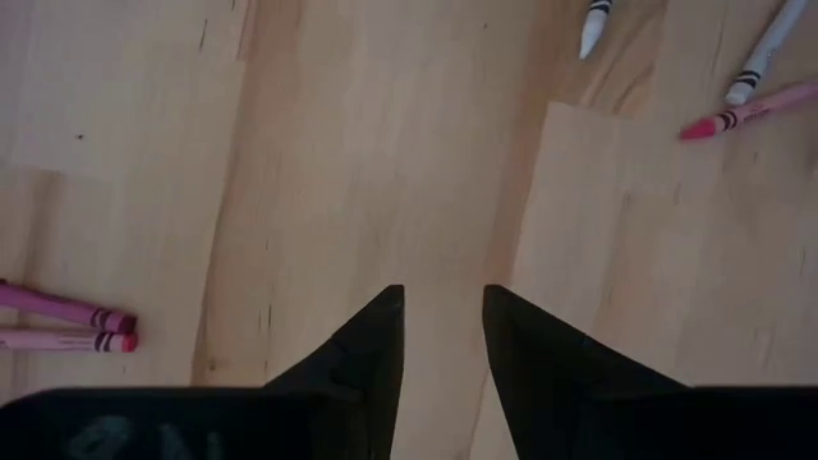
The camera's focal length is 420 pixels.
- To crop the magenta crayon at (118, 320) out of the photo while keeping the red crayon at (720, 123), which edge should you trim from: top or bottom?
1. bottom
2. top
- 1
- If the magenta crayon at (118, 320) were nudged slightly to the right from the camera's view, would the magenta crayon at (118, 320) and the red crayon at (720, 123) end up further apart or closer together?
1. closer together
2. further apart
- 1
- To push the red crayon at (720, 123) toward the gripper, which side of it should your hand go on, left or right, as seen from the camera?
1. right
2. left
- 1
